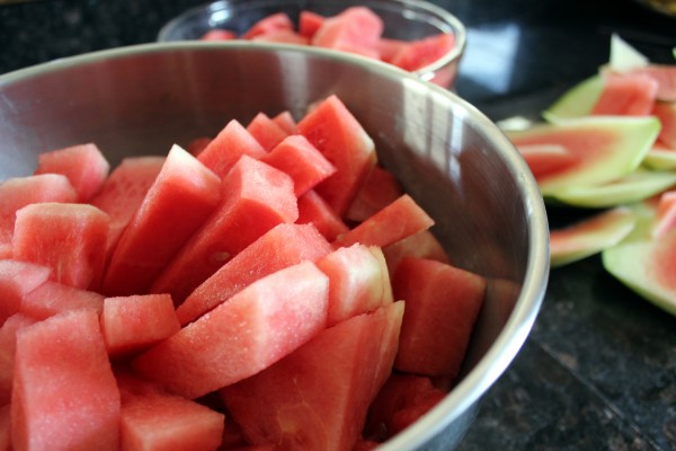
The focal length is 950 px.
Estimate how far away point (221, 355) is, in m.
0.40
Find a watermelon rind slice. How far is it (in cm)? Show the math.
Location: (581, 143)
Endpoints: (515, 144), (656, 138)
Apparent size = √((656 - 515)² + (144 - 138)²) = 141 px
True size ≈ 9.5 cm
Depth = focal length × true size / apparent size = 950 × 9.5 / 141 = 64.0 cm
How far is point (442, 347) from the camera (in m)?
0.45
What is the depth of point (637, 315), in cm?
56.8
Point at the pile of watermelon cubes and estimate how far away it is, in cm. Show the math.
Location: (346, 37)
Endpoints: (208, 31), (452, 49)
Apparent size = √((452 - 208)² + (49 - 31)²) = 245 px
True size ≈ 16.2 cm
Depth = focal length × true size / apparent size = 950 × 16.2 / 245 = 62.8 cm
